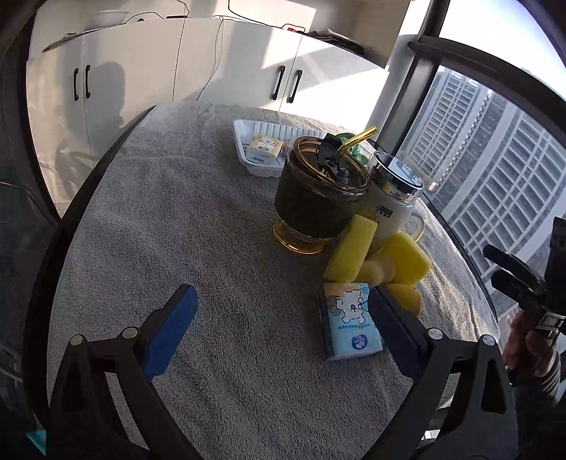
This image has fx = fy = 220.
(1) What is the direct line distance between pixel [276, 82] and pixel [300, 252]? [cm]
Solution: Approximately 64 centimetres
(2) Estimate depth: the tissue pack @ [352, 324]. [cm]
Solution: Approximately 17 centimetres
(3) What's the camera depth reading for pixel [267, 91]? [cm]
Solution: Approximately 64 centimetres
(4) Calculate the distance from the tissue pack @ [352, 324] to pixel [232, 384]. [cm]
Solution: Approximately 12 centimetres
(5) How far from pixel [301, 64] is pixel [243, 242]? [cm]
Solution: Approximately 67 centimetres
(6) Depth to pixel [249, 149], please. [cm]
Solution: Approximately 34 centimetres
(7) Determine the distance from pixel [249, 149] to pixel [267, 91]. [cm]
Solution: Approximately 45 centimetres
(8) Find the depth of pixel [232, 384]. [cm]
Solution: Approximately 14 centimetres
